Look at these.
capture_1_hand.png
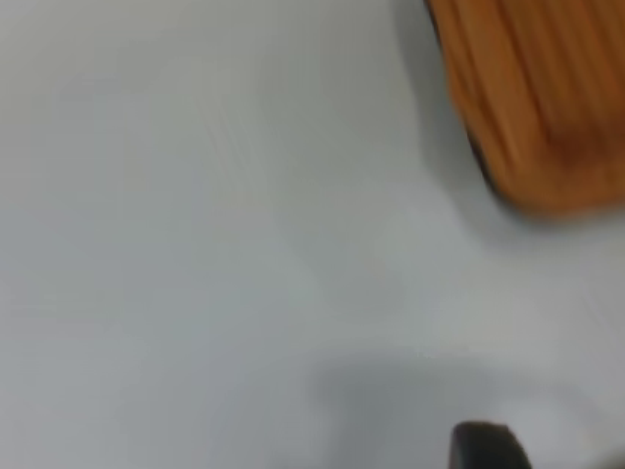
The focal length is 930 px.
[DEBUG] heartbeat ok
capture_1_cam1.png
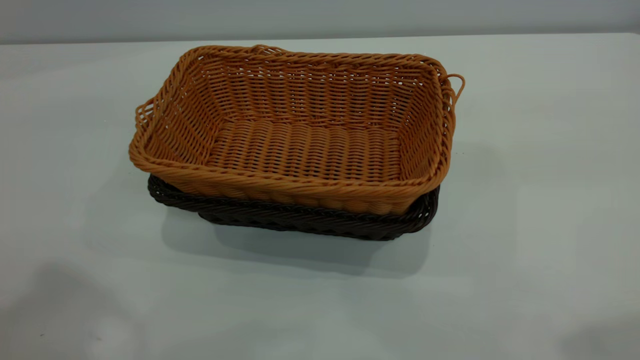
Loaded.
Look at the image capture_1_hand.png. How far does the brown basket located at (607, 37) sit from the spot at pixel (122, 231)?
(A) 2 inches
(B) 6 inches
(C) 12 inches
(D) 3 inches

(C) 12 inches

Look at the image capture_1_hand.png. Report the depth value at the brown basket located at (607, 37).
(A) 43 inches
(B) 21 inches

(B) 21 inches

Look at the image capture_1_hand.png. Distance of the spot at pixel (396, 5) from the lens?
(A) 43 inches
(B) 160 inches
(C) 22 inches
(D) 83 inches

(C) 22 inches

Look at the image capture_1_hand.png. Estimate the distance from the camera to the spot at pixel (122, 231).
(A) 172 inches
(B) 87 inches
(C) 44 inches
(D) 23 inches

(D) 23 inches

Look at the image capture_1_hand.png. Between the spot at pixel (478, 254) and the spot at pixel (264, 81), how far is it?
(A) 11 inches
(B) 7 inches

(B) 7 inches

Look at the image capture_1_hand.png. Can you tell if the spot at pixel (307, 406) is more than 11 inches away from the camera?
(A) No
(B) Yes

(B) Yes

